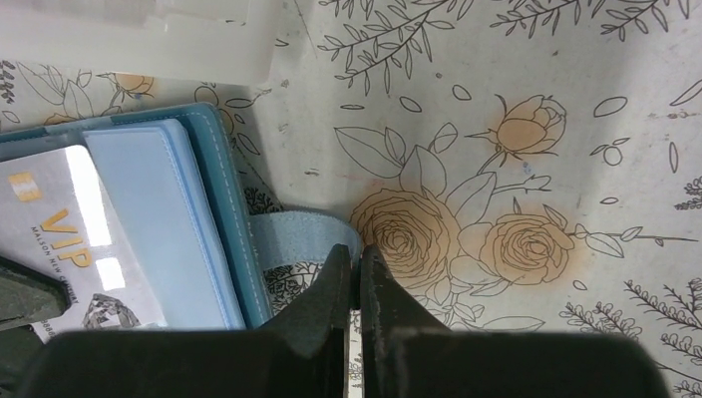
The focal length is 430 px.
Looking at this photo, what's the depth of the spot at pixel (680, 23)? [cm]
Estimated at 10.2 cm.
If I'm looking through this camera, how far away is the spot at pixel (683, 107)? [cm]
I'd say 10.9 cm.
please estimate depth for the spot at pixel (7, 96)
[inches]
About 7.4 in from the camera.
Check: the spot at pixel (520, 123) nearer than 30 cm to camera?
yes
